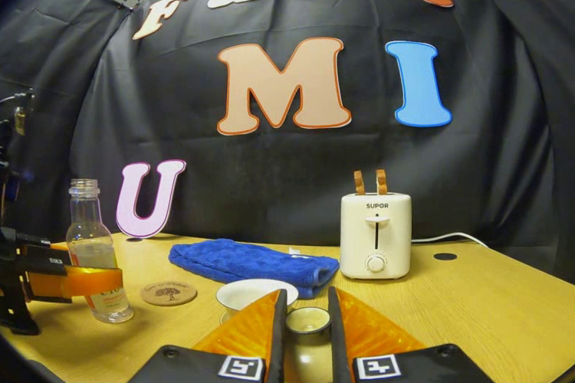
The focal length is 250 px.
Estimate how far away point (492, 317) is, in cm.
20.3
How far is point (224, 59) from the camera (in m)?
0.69
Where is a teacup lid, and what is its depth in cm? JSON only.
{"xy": [308, 323], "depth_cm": 11.5}
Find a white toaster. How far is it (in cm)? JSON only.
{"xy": [376, 234], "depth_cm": 40.5}
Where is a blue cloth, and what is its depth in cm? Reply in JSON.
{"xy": [244, 262], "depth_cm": 45.1}
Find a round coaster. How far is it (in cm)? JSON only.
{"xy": [168, 292], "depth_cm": 31.4}
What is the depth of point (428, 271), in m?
0.43
